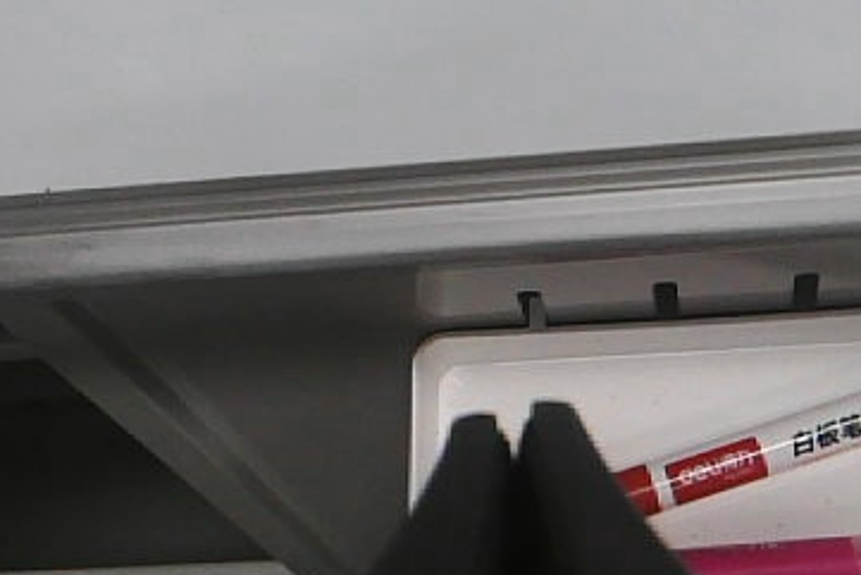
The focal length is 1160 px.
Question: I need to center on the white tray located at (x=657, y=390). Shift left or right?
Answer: right

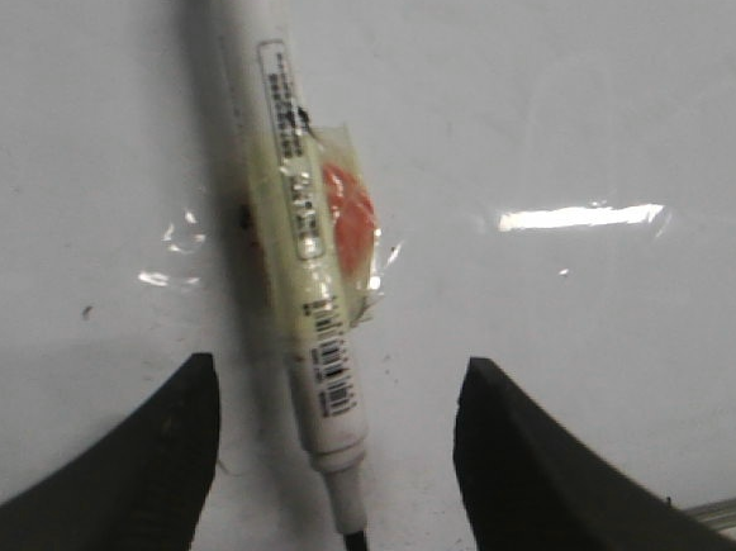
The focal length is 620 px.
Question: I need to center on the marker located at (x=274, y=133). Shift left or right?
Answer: left

